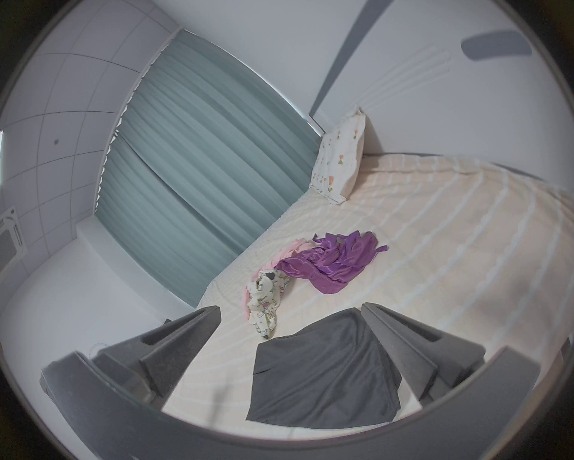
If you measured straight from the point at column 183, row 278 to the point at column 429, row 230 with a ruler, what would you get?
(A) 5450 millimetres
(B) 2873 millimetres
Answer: (B)
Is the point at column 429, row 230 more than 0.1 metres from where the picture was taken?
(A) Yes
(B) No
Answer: (A)
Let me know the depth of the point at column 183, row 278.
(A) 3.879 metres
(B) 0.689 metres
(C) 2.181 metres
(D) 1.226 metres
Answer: (C)
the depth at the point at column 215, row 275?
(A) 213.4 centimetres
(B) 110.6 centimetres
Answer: (A)
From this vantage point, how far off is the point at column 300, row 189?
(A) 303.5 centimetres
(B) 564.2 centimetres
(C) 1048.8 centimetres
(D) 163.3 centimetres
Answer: (D)
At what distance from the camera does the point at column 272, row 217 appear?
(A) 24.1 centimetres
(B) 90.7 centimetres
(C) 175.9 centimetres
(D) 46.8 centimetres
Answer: (C)
